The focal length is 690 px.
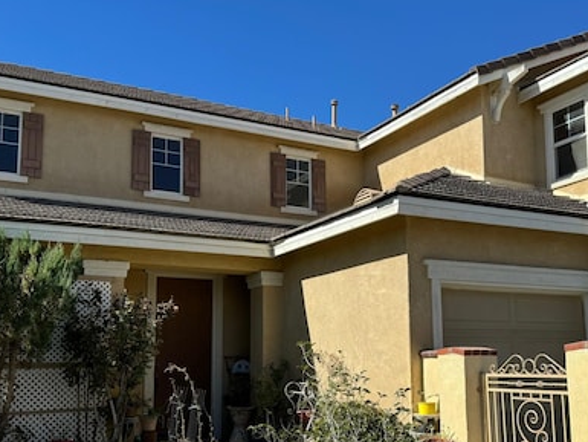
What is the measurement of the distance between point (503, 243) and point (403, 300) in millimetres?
1976

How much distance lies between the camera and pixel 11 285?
30.7 feet

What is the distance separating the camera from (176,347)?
13.1m

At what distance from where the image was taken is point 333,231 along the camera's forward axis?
1051cm

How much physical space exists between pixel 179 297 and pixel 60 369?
2.97 meters

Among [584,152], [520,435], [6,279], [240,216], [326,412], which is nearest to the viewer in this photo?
[326,412]

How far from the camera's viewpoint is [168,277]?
13.2m

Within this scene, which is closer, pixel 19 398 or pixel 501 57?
pixel 19 398

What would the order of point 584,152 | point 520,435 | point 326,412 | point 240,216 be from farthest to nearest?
point 240,216
point 584,152
point 520,435
point 326,412

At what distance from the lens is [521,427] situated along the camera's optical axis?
8034 millimetres

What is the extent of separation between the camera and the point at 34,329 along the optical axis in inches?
370

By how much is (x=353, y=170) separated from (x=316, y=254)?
528cm

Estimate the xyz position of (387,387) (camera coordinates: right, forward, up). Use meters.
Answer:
(1.31, 9.61, -2.34)

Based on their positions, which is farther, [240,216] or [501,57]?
[240,216]

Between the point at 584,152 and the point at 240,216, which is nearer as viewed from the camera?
the point at 584,152

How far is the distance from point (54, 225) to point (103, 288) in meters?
1.19

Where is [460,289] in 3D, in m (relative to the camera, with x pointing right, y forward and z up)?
(2.43, 9.91, -1.00)

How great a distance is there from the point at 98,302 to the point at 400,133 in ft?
25.2

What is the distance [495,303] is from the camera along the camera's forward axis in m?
10.2

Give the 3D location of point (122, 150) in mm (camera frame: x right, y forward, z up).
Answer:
(-3462, 14356, 1430)

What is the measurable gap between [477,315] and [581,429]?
3372 millimetres

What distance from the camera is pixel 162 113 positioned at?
1443cm

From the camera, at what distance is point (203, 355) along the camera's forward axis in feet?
43.7
